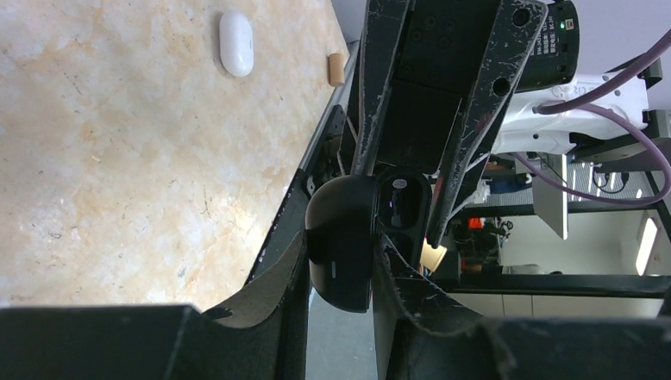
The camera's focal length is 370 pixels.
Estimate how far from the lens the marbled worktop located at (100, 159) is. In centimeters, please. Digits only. 26.6
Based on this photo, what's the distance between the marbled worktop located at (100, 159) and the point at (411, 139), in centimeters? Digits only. 21.8
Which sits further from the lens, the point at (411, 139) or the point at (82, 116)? point at (82, 116)
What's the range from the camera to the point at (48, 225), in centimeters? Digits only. 23.3
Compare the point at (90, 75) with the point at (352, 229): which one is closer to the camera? point at (352, 229)
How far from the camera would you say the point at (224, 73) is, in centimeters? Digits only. 39.4
